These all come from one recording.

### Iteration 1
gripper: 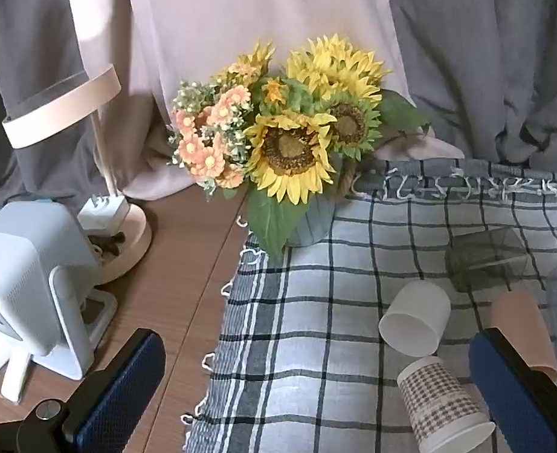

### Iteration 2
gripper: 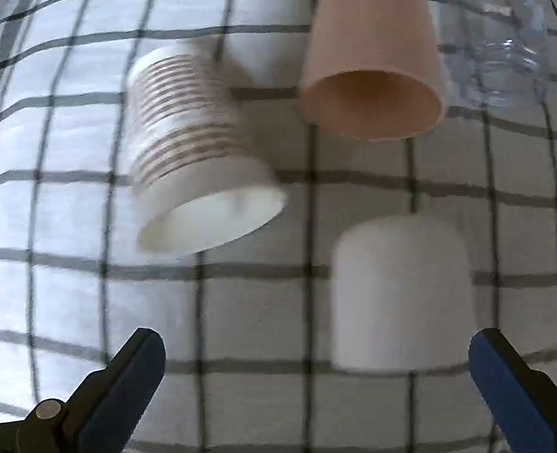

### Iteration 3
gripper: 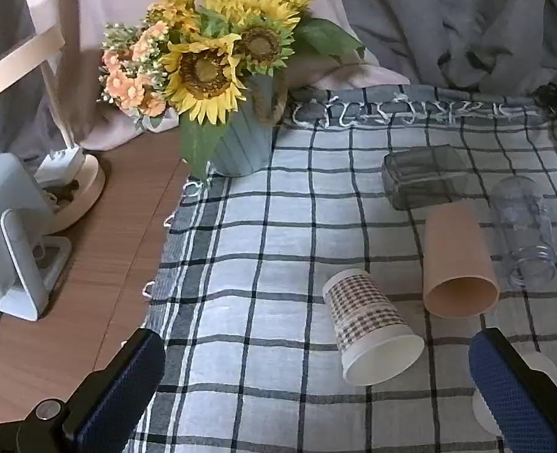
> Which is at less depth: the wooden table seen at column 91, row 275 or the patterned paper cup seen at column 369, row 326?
That's the patterned paper cup.
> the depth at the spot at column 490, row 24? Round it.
The spot at column 490, row 24 sits about 44 cm away.
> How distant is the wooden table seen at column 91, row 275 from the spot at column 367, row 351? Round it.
Roughly 38 cm.
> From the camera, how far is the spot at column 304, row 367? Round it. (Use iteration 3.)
The spot at column 304, row 367 sits about 34 cm away.
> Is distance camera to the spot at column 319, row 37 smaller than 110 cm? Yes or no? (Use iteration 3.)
Yes
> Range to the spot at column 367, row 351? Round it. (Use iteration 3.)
Looks like 27 cm.
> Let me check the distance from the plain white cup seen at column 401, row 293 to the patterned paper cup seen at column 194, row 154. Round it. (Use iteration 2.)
Looks like 10 cm.
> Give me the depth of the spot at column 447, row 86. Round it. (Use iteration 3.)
56 cm, roughly.
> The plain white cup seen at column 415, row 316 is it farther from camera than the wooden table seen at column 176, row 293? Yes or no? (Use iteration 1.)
No
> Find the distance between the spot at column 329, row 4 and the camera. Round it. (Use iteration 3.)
I'd estimate 50 cm.
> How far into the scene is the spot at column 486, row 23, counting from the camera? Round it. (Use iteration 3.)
I'd say 45 cm.
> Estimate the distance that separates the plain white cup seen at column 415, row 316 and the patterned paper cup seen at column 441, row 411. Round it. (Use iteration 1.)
Looks like 10 cm.
